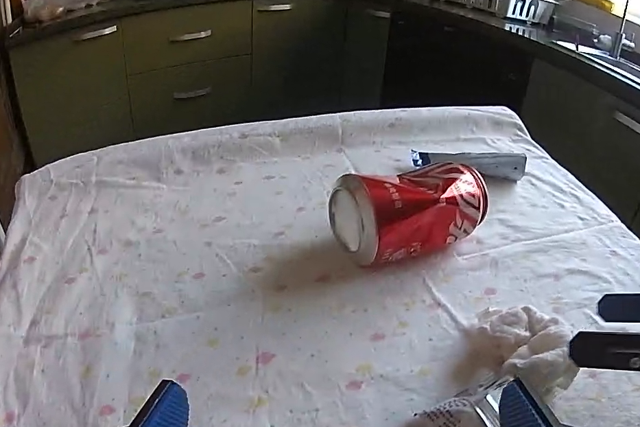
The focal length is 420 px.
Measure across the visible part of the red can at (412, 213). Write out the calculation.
Physical size: about 11.8 cm
Opposite edges: (330, 223), (488, 204)
Size in the image = sqrt((488 - 330)^2 + (223 - 204)^2) = 159 px
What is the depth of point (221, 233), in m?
0.321
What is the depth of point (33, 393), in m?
0.199
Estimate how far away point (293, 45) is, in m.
1.411
